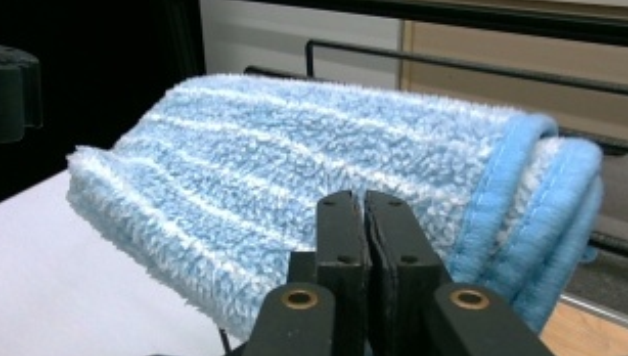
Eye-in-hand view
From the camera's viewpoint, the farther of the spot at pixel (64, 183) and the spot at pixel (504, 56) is the spot at pixel (504, 56).
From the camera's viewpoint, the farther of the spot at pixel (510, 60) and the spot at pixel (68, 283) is the spot at pixel (510, 60).
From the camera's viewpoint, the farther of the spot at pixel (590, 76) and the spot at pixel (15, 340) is the spot at pixel (590, 76).
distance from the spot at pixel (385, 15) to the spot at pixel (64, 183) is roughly seventy-nine centimetres
